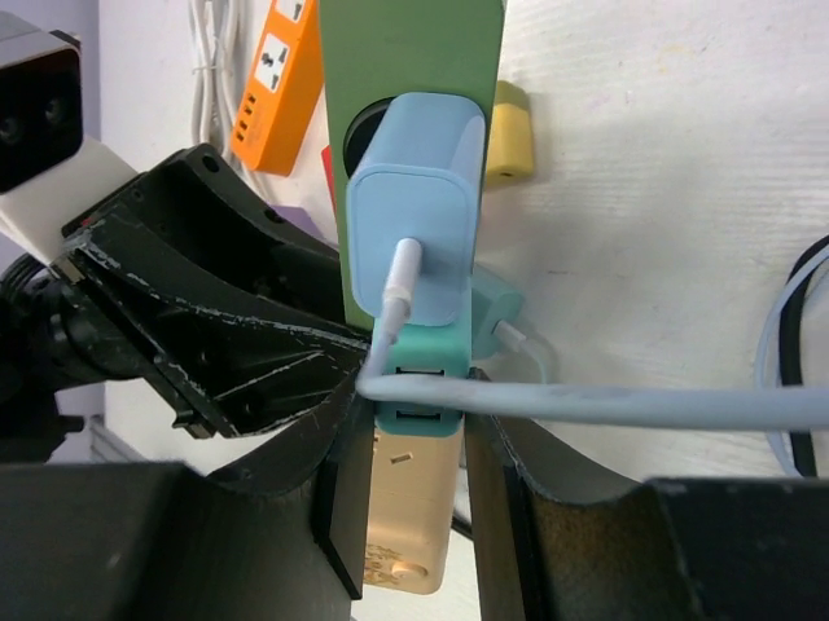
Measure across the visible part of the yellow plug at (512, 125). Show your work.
True size ≈ 4.8 cm
Opposite edges: (509, 184), (515, 86)
Size in the image = √((515 - 509)² + (184 - 86)²) = 98 px
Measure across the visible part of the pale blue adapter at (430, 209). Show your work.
True size ≈ 2.8 cm
Opposite edges: (347, 201), (479, 214)
Size in the image = √((479 - 347)² + (214 - 201)²) = 133 px
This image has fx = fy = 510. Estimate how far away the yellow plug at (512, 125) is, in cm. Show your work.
Distance from the camera = focal length × true size / size in the image = 510 × 4.8 / 98 = 25.0 cm
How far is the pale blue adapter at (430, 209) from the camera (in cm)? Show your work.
Distance from the camera = focal length × true size / size in the image = 510 × 2.8 / 133 = 10.7 cm
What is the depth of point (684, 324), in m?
0.224
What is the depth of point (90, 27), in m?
0.696
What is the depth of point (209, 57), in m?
0.427
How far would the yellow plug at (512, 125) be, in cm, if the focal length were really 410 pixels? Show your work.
Distance from the camera = focal length × true size / size in the image = 410 × 4.8 / 98 = 20.1 cm
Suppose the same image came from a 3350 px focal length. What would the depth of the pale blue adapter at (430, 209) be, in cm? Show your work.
Distance from the camera = focal length × true size / size in the image = 3350 × 2.8 / 133 = 70.5 cm
